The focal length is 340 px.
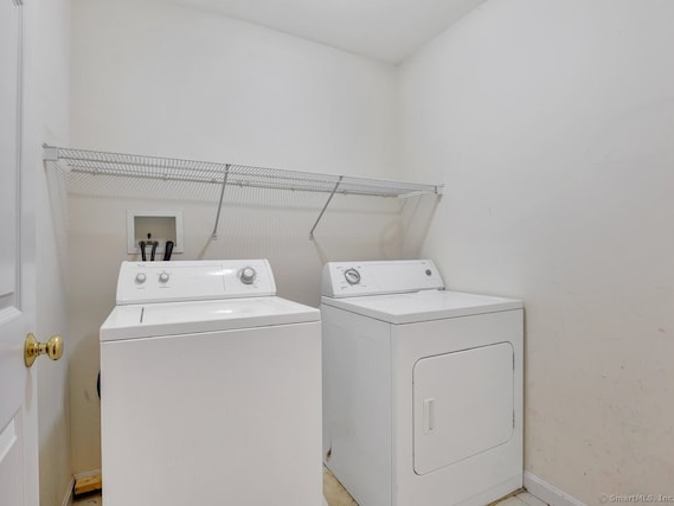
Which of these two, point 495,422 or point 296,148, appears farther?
point 296,148

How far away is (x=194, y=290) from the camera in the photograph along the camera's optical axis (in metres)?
1.56

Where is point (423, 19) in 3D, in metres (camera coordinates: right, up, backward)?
(0.53, 1.44, -2.10)

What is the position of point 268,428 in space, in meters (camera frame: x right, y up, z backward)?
(-0.24, -0.60, -1.15)

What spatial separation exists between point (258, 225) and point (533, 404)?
69.5 inches

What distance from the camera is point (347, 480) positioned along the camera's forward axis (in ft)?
5.50

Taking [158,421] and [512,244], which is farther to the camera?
[512,244]

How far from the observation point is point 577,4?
151 centimetres

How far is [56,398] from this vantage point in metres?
1.40

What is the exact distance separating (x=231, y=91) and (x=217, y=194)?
634 mm

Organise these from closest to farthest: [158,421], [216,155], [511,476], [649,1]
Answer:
[158,421] → [649,1] → [511,476] → [216,155]

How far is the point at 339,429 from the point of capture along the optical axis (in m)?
1.75

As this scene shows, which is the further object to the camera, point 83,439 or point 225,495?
point 83,439

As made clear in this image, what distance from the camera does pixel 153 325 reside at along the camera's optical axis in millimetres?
1031

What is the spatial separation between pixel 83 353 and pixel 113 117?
4.03ft

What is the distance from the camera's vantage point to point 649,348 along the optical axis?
1.32 m

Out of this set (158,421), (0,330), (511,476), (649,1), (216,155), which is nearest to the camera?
(0,330)

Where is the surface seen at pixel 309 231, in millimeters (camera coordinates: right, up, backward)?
(-185, 143, -2251)

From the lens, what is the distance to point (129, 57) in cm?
177

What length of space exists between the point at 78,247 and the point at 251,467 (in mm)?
1370

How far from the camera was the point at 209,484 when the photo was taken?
1068mm

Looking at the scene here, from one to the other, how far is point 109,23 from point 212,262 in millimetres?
1375

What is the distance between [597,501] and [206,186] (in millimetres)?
2394
